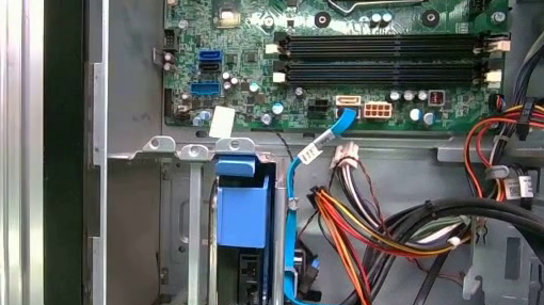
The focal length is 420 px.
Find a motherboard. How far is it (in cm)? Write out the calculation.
Location: (308, 13)
Edge pixels: (165, 20), (508, 20)
Size in pixels = 508 - 165 = 343 px
Actual size ≈ 24.8 cm
Depth = focal length · actual size / size in pixels = 420 · 24.8 / 343 = 30.4 cm
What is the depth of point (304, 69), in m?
0.312
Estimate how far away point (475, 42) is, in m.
0.290
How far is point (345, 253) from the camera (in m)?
0.262
